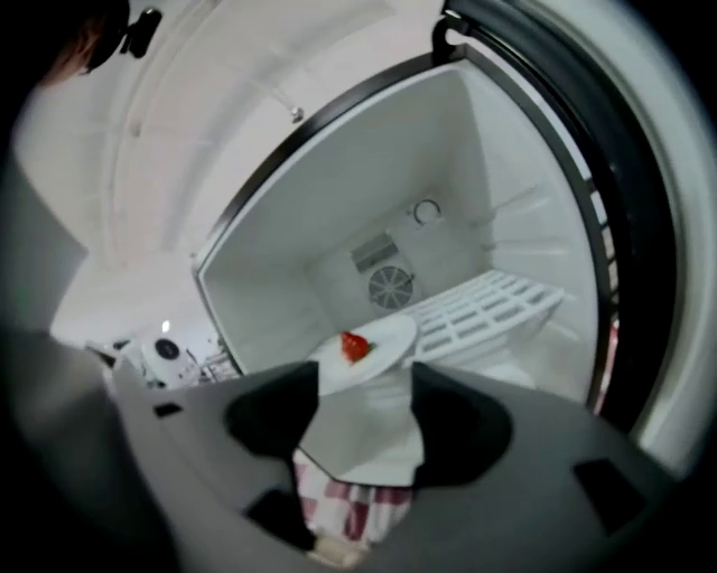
**Find the round fan grille and give the pixel.**
(391, 290)

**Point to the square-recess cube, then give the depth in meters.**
not found

